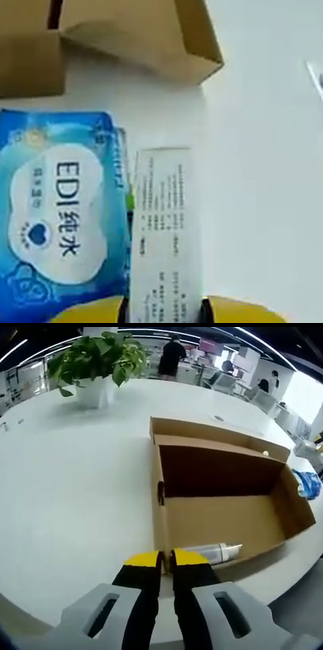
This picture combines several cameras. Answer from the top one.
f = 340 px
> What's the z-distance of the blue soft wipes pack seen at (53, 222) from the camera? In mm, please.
238
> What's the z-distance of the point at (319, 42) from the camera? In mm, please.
441
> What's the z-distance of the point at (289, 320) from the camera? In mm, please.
265
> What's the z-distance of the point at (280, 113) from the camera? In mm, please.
365
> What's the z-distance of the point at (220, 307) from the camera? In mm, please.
101
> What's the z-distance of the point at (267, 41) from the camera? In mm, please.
420
